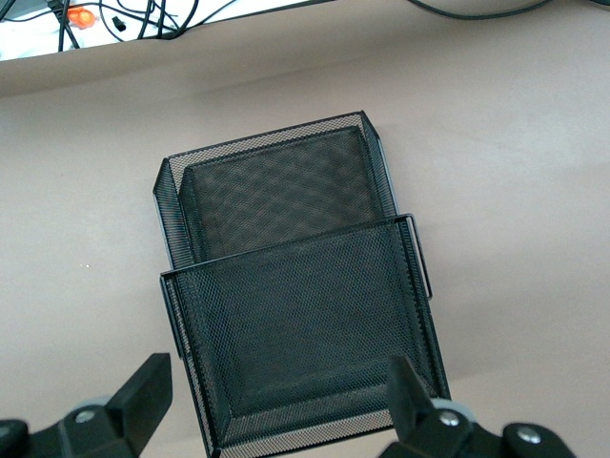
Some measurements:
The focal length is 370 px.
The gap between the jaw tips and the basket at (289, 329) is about 0.333 m.
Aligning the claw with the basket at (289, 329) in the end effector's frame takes 0.010 m left and 0.109 m down.
